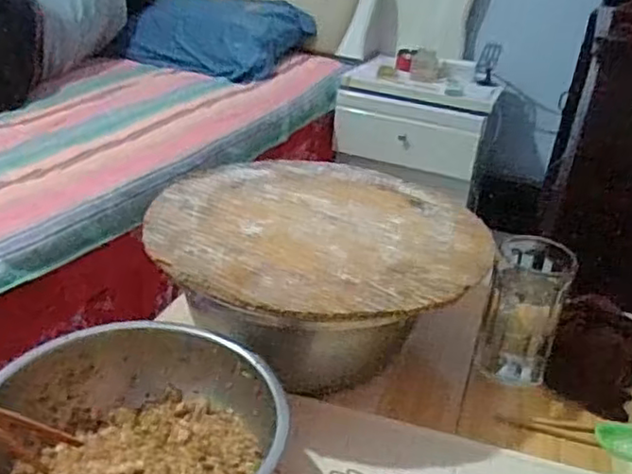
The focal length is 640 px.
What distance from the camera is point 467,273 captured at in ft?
2.004

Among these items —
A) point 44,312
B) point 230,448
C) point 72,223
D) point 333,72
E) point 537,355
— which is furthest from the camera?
point 333,72

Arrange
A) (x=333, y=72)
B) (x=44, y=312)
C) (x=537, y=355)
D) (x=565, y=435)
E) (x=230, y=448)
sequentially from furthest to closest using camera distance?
(x=333, y=72) → (x=44, y=312) → (x=537, y=355) → (x=565, y=435) → (x=230, y=448)

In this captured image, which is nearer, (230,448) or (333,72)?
(230,448)

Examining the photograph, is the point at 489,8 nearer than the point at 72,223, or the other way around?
the point at 72,223

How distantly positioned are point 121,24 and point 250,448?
5.629 ft

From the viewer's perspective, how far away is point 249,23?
1938 millimetres

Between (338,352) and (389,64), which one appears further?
(389,64)

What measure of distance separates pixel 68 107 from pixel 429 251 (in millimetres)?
1127

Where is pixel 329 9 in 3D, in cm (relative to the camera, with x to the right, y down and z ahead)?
(4.3, -74.0, 208.7)

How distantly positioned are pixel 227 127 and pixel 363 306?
1.026m

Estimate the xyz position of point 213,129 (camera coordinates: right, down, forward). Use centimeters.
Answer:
(-23.2, -24.4, 146.0)

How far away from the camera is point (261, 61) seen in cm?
188.1

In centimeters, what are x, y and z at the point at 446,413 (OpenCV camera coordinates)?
(12.7, 17.2, 62.5)

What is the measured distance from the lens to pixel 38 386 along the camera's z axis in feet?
1.764

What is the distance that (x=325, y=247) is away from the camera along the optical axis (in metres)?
0.629

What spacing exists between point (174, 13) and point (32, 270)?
1.321m

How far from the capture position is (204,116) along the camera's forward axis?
1.503 m

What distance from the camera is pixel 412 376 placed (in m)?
0.670

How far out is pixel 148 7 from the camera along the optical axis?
207.6 centimetres

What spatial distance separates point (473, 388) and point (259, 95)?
120.6cm

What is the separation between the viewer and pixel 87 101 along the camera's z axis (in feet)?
5.011

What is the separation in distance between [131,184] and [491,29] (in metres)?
1.421
